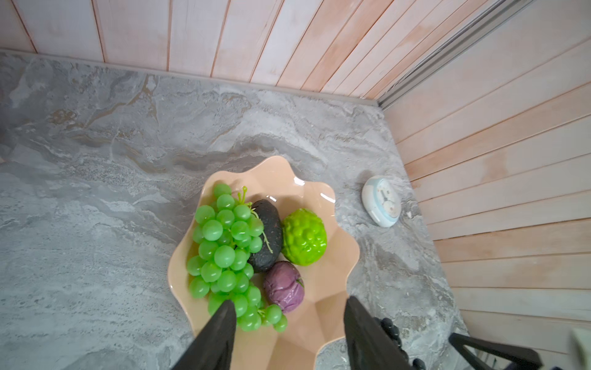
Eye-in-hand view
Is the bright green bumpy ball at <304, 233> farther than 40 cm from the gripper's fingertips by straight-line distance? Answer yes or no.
no
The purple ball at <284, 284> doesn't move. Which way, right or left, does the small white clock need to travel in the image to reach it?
left
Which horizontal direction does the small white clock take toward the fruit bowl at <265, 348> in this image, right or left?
left
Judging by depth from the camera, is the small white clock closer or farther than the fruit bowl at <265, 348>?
farther
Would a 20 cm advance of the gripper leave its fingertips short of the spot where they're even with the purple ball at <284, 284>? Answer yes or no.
no
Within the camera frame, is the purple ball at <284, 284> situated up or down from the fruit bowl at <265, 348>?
up
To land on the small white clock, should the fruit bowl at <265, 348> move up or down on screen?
up
